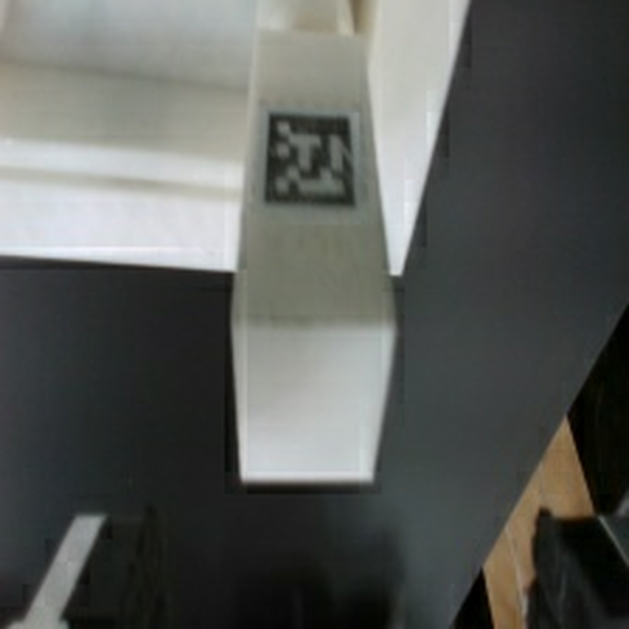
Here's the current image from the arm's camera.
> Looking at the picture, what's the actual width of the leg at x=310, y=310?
About 3.0 cm
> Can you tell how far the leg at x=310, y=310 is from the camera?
About 8.5 cm
